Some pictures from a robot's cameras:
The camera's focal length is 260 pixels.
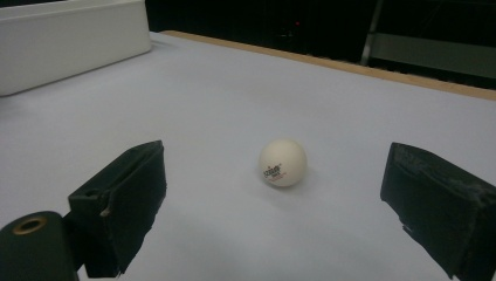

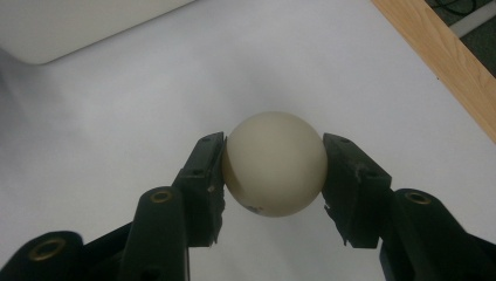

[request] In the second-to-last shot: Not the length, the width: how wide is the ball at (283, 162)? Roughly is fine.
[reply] A gripper closing on the ball at (283, 162) needs an opening of about 4 cm.
